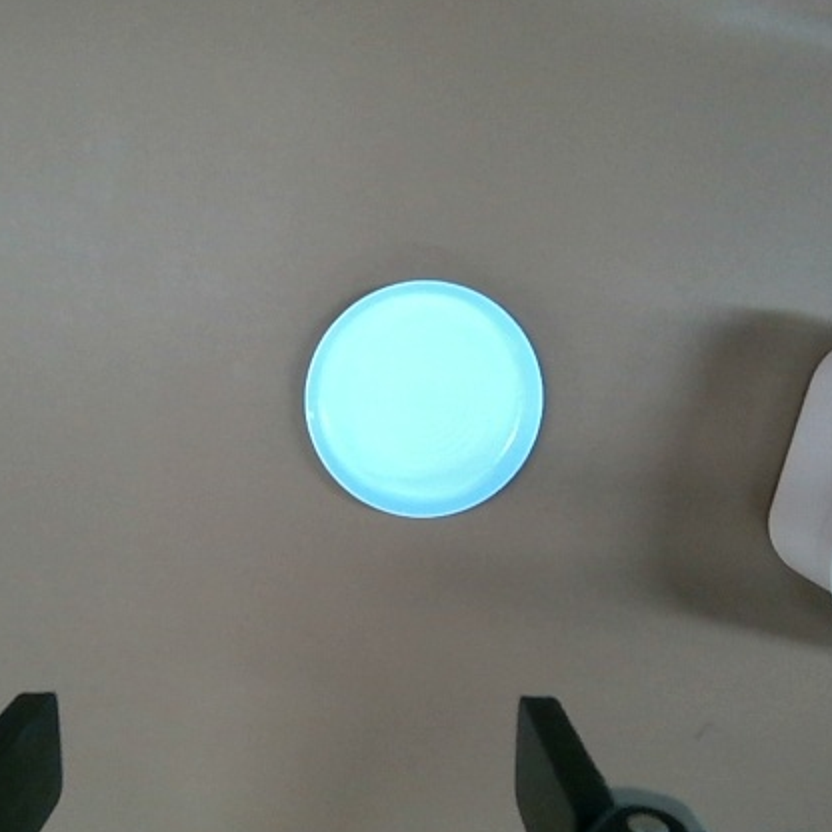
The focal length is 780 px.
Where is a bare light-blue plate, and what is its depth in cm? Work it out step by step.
Location: (425, 401)
Opposite edges: (305, 399), (543, 399)
Span in the image = 543 - 305 = 238 px
Actual span ≈ 18.6 cm
Depth = focal length * actual span / span in the image = 780 * 18.6 / 238 = 61.0 cm
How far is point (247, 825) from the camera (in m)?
0.671
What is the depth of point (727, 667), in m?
0.647
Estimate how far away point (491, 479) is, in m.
0.619
